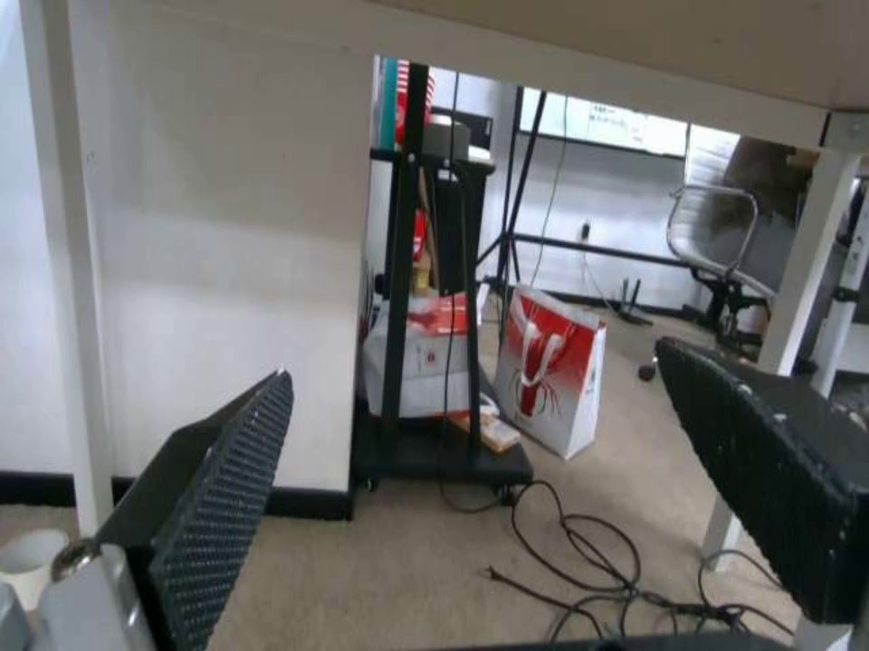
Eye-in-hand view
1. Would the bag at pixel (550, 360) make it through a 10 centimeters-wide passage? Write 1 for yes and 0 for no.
0
